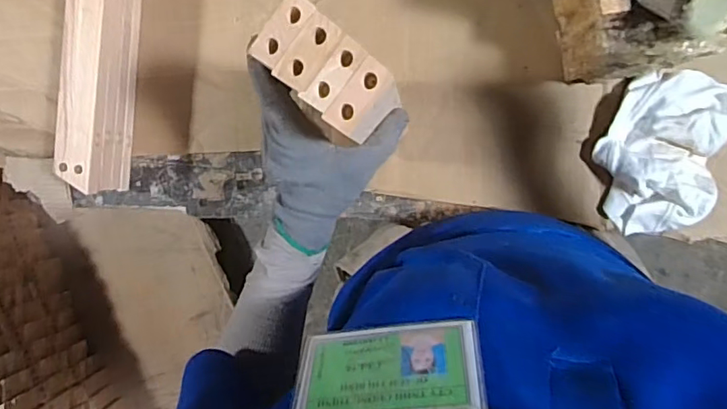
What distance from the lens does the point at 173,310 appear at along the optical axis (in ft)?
4.274

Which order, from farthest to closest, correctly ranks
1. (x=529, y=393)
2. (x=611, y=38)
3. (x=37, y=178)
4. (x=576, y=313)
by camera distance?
1. (x=37, y=178)
2. (x=611, y=38)
3. (x=576, y=313)
4. (x=529, y=393)

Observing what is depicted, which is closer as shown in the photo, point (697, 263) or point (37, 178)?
point (37, 178)

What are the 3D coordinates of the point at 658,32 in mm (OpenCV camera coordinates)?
(240, -142, 459)

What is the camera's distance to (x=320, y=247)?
1.393ft

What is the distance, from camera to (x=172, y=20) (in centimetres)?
60.3

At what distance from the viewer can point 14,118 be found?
2.033ft

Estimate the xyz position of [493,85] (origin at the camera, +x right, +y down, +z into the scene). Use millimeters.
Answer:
(137, -128, 585)

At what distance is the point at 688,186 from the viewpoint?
534mm

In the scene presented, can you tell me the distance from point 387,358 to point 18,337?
1157mm

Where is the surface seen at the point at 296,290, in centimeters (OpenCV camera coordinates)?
(-5.3, 6.7, 42.2)

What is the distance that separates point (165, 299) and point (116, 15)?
2.940ft

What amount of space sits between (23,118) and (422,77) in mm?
480

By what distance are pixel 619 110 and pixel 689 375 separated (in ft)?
1.120

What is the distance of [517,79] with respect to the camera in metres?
0.582

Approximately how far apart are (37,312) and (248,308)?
1.043 meters

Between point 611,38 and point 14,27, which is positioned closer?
point 611,38

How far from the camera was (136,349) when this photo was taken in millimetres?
1317

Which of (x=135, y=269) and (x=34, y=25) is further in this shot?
(x=135, y=269)

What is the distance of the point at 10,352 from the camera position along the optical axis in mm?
1066

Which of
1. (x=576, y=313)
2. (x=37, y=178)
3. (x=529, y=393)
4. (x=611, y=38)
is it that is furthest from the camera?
(x=37, y=178)

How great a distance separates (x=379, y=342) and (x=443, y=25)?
393 mm

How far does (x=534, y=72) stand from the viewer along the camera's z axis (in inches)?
22.82
